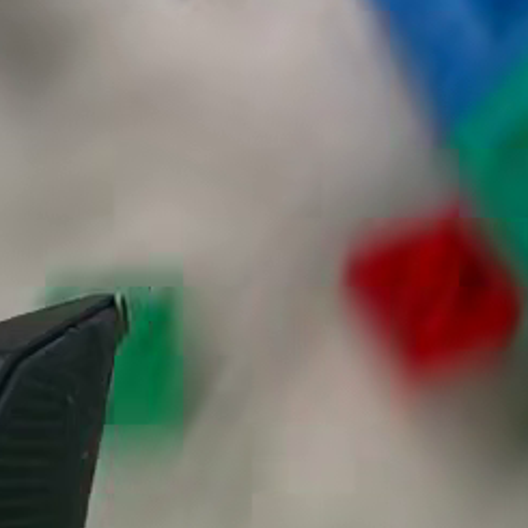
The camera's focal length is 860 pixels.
Query: how wide is the red block at (429,285), more than 0.023 m?
Result: yes
